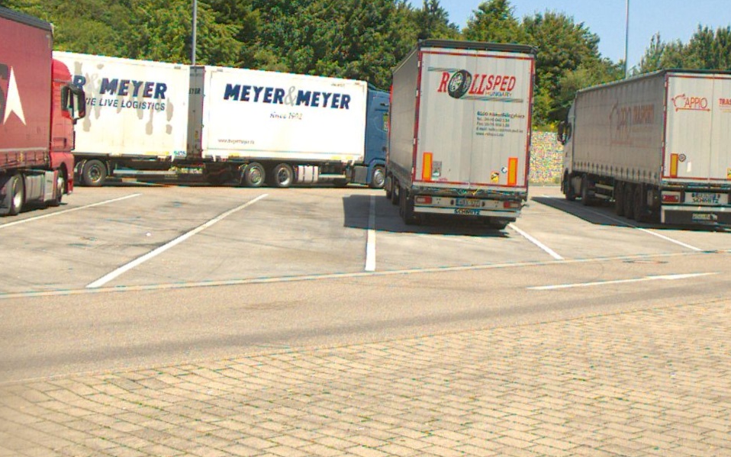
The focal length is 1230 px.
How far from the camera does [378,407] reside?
7341mm

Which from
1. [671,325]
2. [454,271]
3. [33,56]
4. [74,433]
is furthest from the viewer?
[33,56]

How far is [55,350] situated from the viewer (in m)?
10.0

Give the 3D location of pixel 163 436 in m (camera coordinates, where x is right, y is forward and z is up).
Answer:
(-1.04, 6.45, -1.02)

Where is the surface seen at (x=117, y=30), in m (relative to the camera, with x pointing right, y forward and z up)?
(-10.56, 52.52, 8.07)

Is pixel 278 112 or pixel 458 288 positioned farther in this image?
pixel 278 112

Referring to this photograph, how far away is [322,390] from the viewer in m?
7.74

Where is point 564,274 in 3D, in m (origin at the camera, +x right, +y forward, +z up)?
(3.02, 18.64, -0.66)

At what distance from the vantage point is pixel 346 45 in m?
62.4

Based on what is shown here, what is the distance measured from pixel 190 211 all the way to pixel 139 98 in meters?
11.8

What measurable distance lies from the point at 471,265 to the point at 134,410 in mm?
13589

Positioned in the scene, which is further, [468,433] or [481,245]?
[481,245]

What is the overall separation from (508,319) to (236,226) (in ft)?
45.7

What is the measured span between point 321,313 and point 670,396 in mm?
5540

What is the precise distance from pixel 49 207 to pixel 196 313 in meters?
17.3

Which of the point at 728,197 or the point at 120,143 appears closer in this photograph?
the point at 728,197

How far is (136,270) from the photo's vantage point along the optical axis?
1752cm

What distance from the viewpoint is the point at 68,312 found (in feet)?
42.0

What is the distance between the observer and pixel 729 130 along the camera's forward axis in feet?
104

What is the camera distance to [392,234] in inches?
1021

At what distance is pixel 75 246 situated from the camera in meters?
20.7

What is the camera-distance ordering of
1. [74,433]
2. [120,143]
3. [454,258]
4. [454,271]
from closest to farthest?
1. [74,433]
2. [454,271]
3. [454,258]
4. [120,143]

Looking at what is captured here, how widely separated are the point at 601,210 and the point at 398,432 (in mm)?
32866
